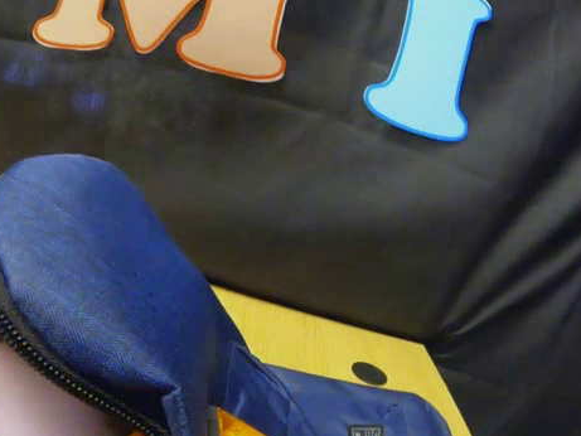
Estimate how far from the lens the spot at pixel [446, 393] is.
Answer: ~52.0 cm
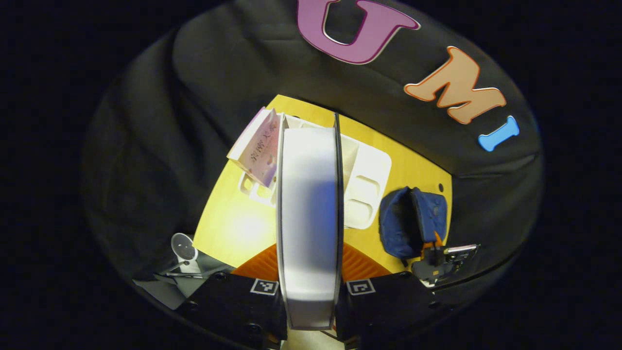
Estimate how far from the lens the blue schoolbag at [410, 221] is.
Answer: ~50.5 cm
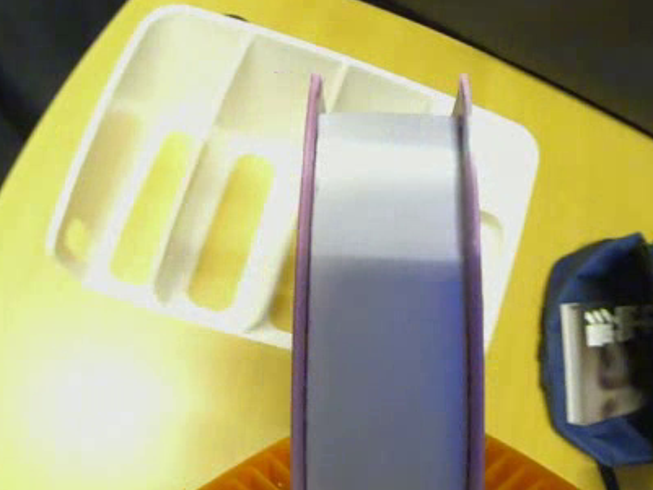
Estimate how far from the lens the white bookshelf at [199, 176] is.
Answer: ~52.1 cm
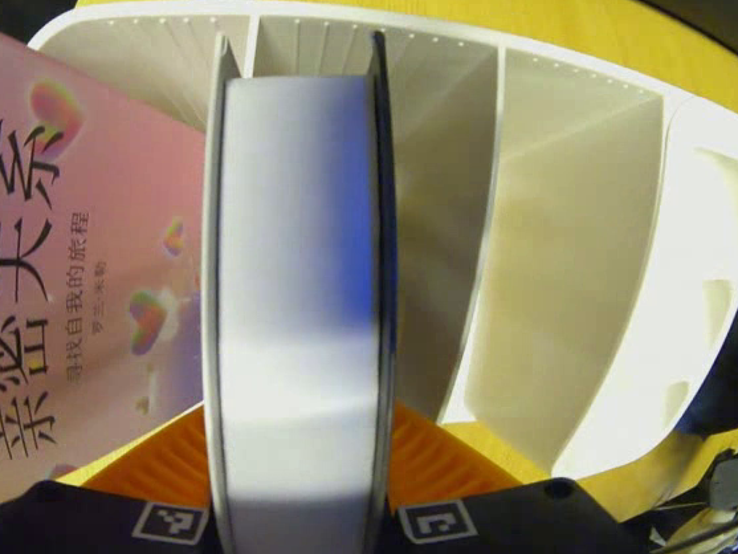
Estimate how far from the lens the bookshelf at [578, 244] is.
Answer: ~21.0 cm
